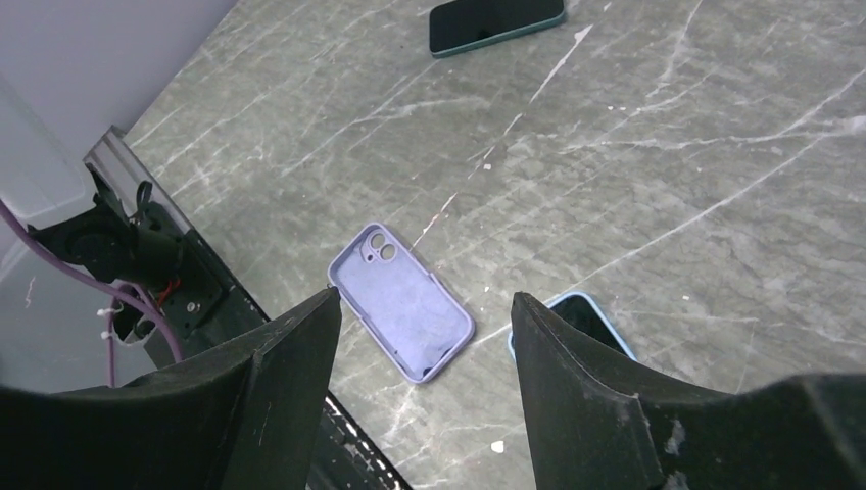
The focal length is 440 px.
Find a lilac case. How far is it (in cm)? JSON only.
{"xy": [413, 316], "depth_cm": 39.8}
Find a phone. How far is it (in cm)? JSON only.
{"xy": [473, 25], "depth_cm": 47.8}
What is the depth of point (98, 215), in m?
0.405
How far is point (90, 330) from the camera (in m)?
0.540
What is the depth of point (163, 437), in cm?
5.6
